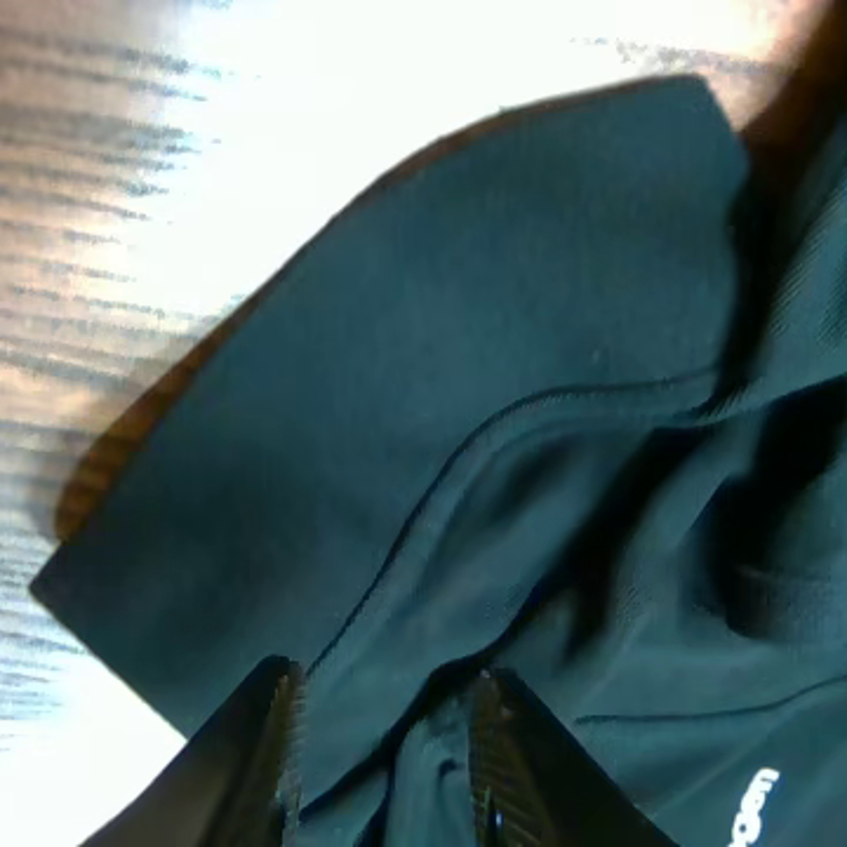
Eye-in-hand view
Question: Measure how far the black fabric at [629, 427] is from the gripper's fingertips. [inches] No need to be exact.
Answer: 3 inches

